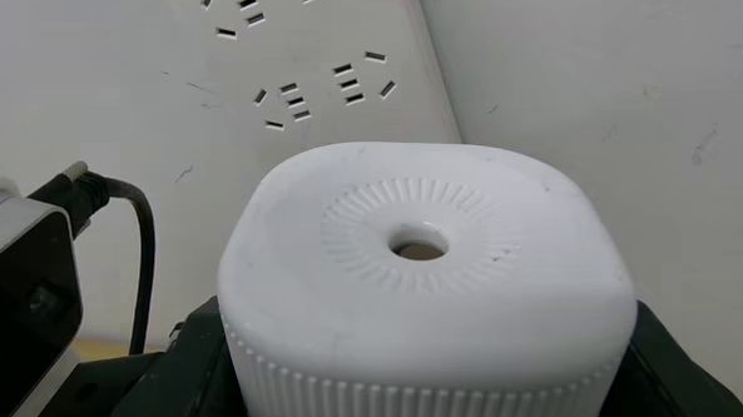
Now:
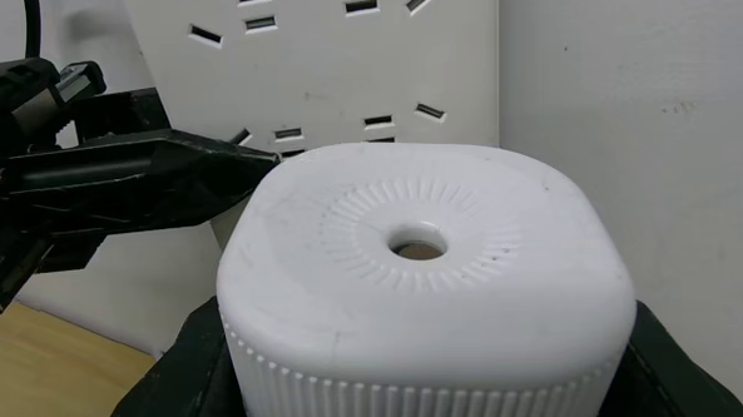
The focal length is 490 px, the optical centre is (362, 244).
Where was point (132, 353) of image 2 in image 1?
hidden
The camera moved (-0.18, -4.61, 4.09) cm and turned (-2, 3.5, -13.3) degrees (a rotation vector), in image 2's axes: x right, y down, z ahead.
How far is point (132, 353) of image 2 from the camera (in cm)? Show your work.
Same point in image 1: hidden, so can't triangulate
Depth ~ 40.6 cm
